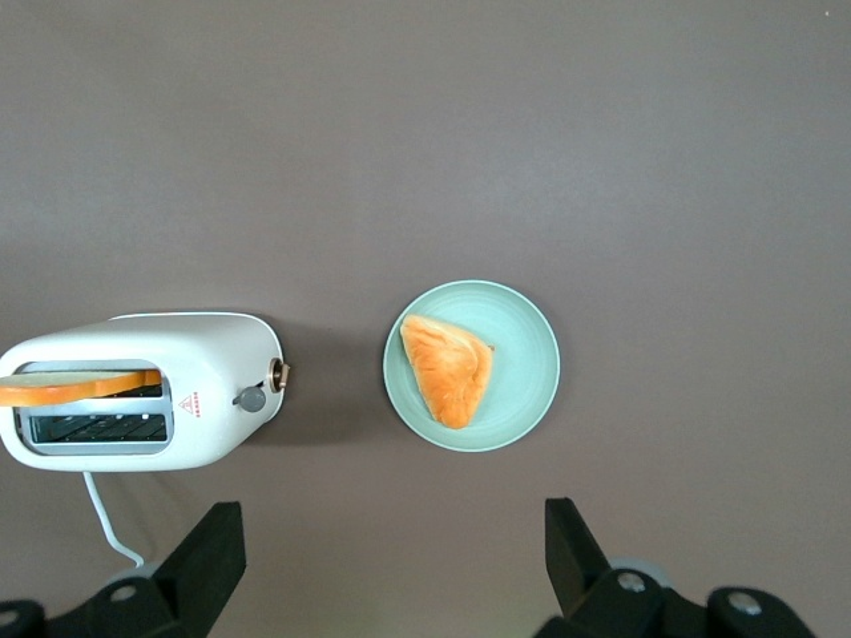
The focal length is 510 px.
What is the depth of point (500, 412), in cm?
59.4
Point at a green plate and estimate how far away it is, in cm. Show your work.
Pixel: (525, 400)
Edges: (383, 366), (560, 366)
Size in the image = 560 - 383 = 177 px
Real size ≈ 20.0 cm
Depth = focal length * real size / size in the image = 510 * 20.0 / 177 = 57.6 cm
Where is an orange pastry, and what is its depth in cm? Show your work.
Pixel: (448, 368)
Edges: (427, 406), (454, 326)
Size in the image = sqrt((454 - 427)^2 + (406 - 326)^2) = 84 px
Real size ≈ 9.4 cm
Depth = focal length * real size / size in the image = 510 * 9.4 / 84 = 57.1 cm
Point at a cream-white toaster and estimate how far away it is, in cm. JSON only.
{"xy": [134, 391], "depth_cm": 47.2}
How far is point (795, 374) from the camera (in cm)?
58.3
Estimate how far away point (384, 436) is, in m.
0.613
